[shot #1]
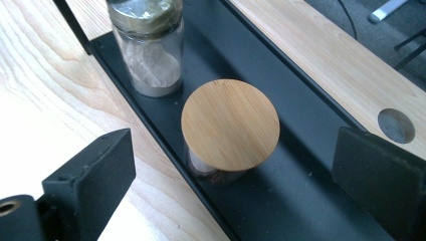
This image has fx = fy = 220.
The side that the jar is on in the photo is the left.
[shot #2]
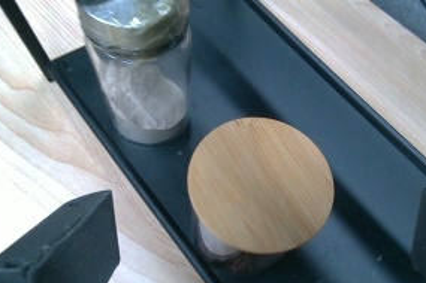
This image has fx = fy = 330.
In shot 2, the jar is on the left.
